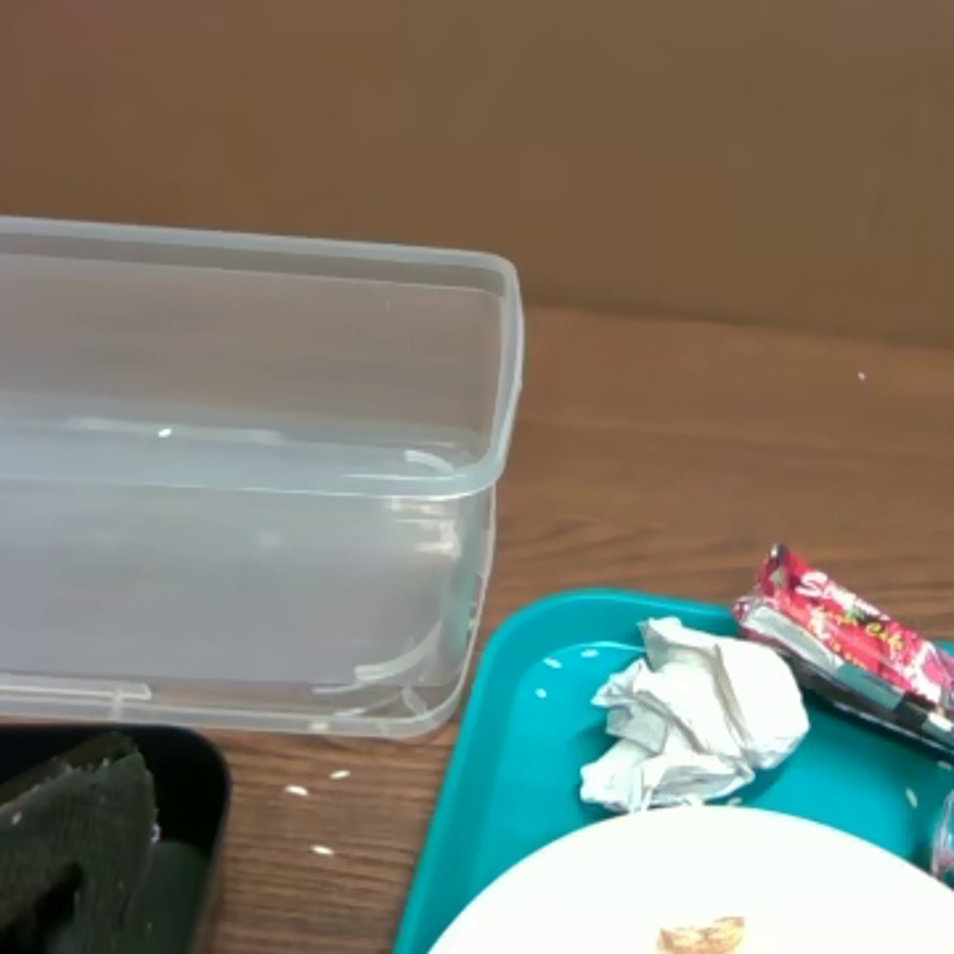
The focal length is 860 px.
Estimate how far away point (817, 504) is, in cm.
43.7
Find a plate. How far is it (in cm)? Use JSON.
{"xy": [647, 873], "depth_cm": 24.5}
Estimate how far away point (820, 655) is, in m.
0.297
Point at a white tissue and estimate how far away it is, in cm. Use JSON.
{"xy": [706, 700], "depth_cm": 27.7}
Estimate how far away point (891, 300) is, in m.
0.605
